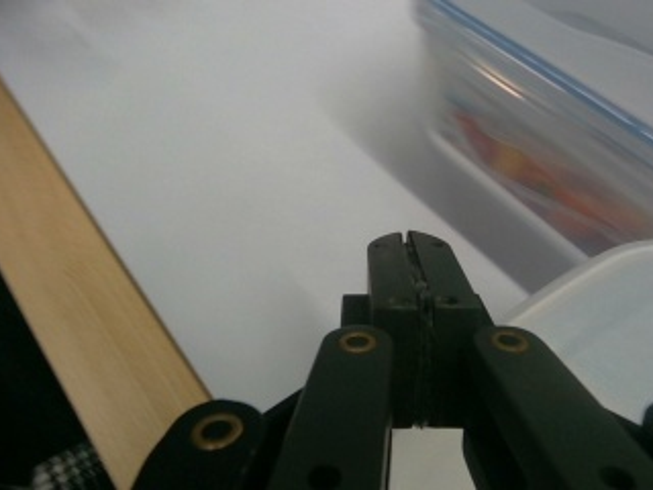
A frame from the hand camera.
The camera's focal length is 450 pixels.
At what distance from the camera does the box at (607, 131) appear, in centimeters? approximately 19.2 centimeters
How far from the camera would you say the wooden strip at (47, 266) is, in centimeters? approximately 21.5 centimeters
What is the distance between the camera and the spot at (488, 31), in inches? approximately 8.8 inches
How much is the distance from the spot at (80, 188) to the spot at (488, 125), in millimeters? approximately 192 millimeters
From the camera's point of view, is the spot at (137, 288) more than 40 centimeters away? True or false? false
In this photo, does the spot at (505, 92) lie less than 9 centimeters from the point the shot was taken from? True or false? false
